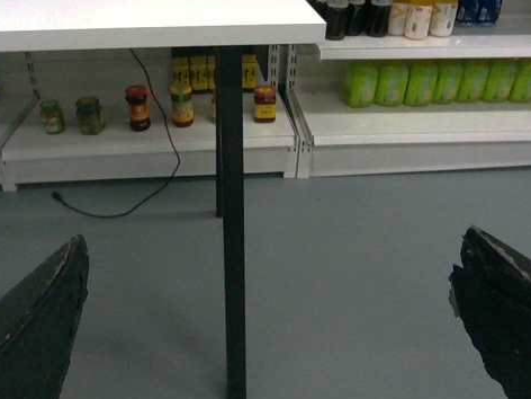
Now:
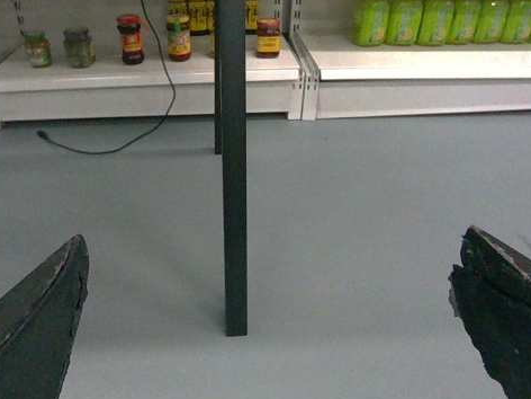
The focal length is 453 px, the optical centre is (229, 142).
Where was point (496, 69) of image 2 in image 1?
[476, 133]
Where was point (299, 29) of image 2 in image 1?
[295, 86]
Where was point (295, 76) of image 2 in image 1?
[290, 142]
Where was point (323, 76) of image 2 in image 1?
[316, 142]
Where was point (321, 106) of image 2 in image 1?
[314, 166]
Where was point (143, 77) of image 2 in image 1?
[149, 145]
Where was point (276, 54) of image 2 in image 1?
[272, 120]
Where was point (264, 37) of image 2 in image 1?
[261, 105]
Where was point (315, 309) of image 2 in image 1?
[306, 383]
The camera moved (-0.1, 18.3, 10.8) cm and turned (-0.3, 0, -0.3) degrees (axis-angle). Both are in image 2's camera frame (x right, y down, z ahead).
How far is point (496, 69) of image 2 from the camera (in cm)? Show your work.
In image 1: (476, 133)
Lens distortion: small
With the camera's turn undone = (476, 133) rotated by (0.3, 0, 0.3) degrees = (476, 132)
Disparity in y = 132 − 69 = 63 px
Pixels from centre = 132 − 142 = -10 px
Depth = (focal length × move down − pixels from centre × move ahead) ÷ disparity = (453 × 18.3 − (-10) × 10.8) ÷ 63 = (8289.9 − (-108)) ÷ 63 = 8397.9 ÷ 63 = 133.3 cm
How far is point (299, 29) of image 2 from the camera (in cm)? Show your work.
In image 1: (295, 86)
Lens distortion: small
With the camera's turn undone = (295, 86) rotated by (0.3, 0, 0.3) degrees = (295, 84)
Disparity in y = 84 − 29 = 55 px
Pixels from centre = 84 − 142 = -58 px
Depth = (focal length × move down − pixels from centre × move ahead) ÷ disparity = (453 × 18.3 − (-58) × 10.8) ÷ 55 = (8289.9 − (-626.4)) ÷ 55 = 8916.3 ÷ 55 = 162.1 cm
